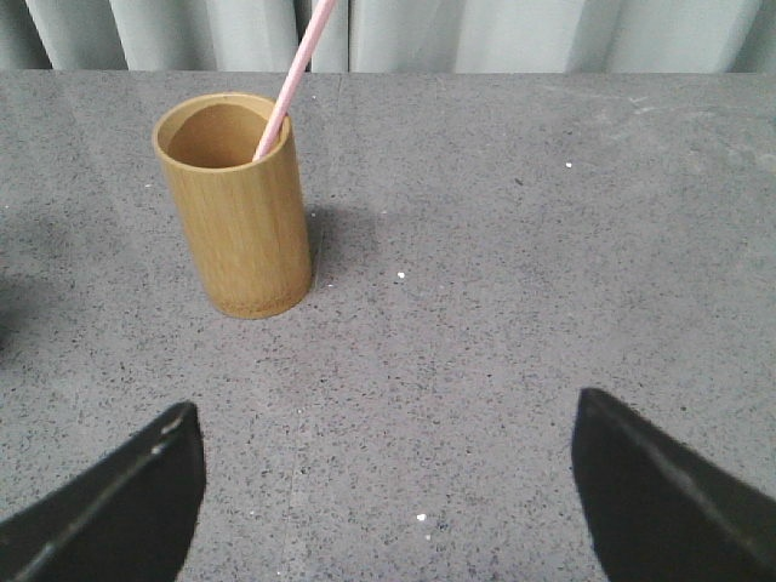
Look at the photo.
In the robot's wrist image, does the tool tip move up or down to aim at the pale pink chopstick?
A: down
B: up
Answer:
B: up
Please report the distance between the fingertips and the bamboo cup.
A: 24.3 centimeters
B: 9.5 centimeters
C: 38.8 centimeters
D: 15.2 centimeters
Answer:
A: 24.3 centimeters
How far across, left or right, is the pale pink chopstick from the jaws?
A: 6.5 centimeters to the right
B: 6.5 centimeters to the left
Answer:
B: 6.5 centimeters to the left
